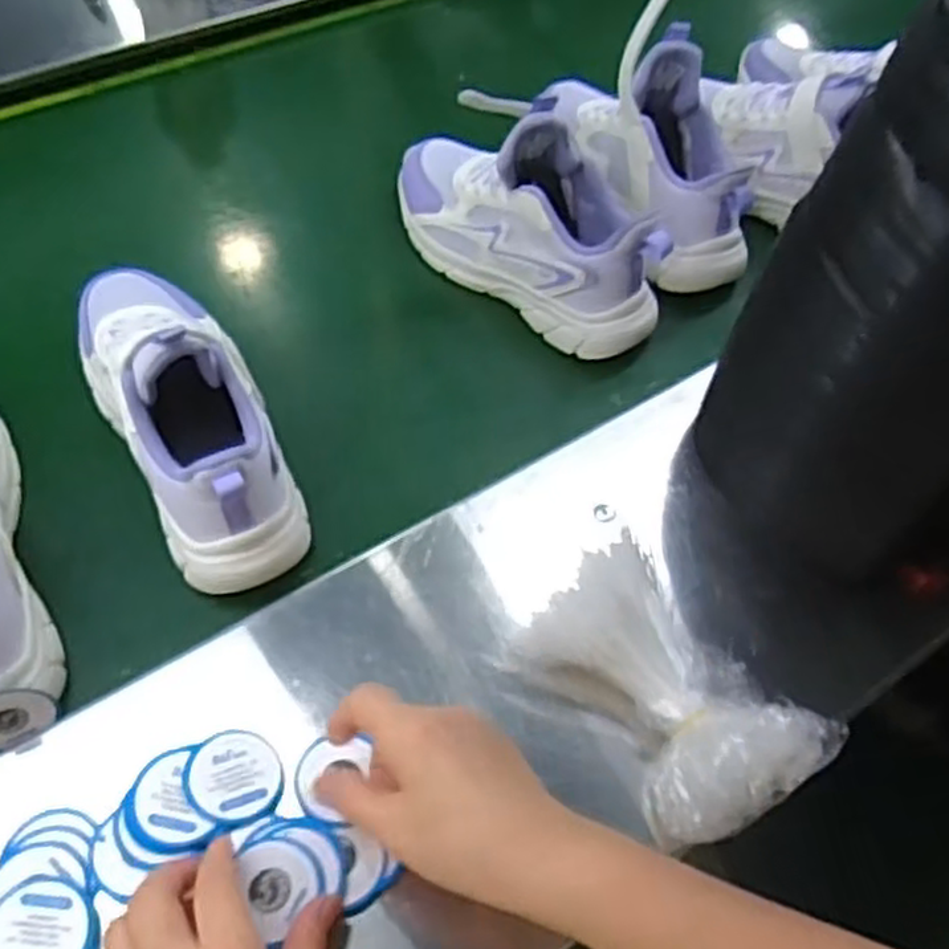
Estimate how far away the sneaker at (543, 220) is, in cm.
66.5
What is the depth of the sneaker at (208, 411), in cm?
56.3
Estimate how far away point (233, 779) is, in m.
0.459
